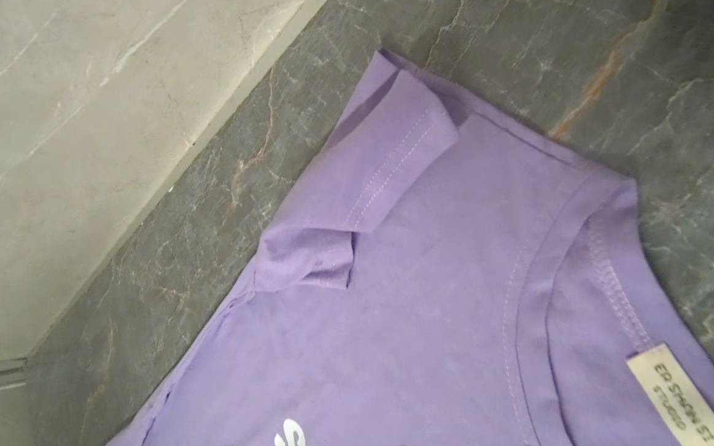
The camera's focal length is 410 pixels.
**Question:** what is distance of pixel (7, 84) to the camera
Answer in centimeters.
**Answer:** 29.8 cm, roughly.

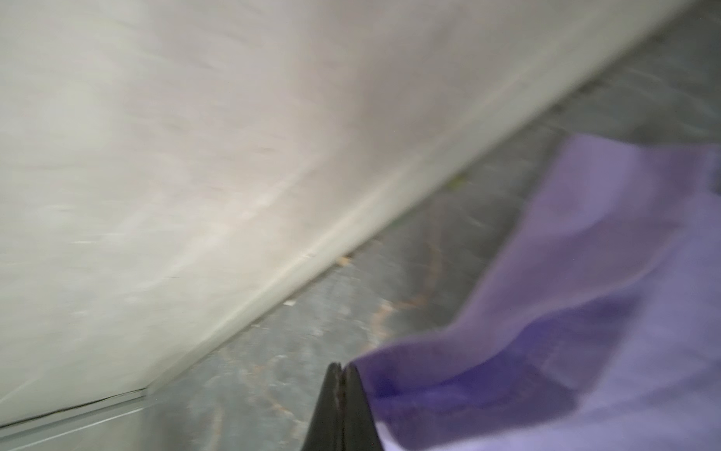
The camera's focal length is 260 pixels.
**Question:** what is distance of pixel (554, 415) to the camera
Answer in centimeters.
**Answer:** 12.5 cm, roughly.

